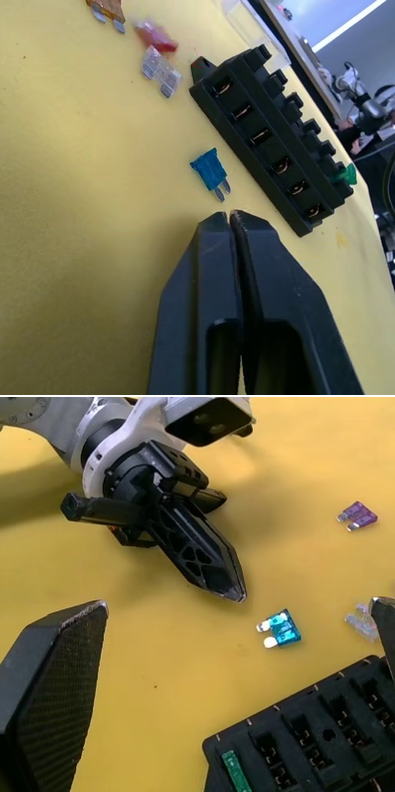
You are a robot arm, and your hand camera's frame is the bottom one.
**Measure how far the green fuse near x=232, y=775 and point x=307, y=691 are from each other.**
Approximately 0.055 m

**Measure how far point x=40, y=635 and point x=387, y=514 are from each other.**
Approximately 0.246 m

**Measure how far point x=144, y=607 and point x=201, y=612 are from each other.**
Approximately 0.035 m

